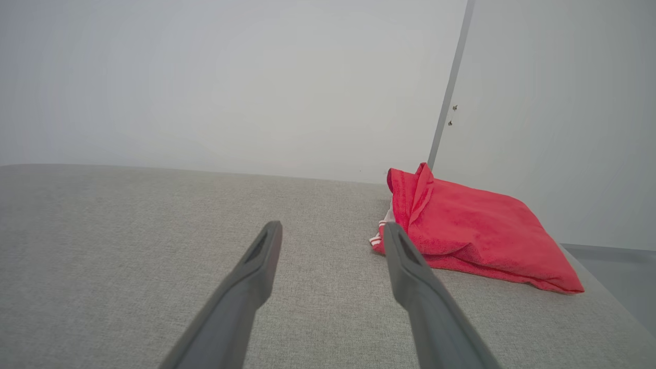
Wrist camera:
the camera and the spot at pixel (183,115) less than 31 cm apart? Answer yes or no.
No

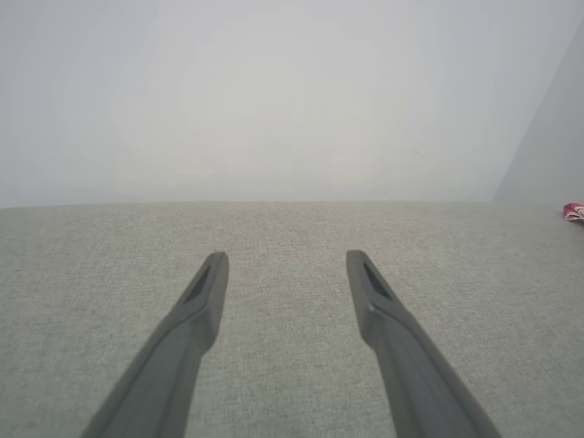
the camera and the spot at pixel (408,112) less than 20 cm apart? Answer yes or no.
No

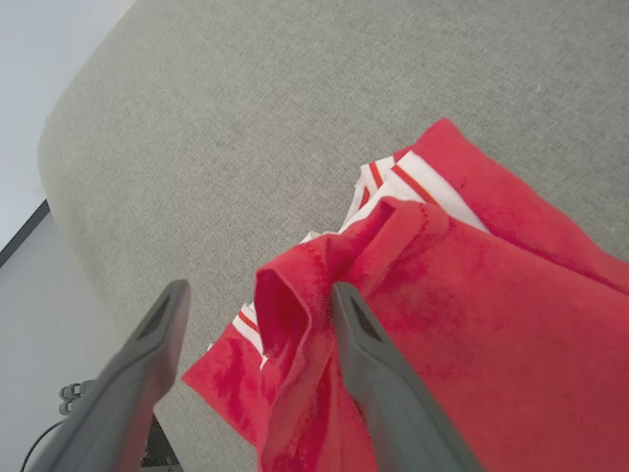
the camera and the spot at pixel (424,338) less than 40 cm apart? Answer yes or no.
Yes

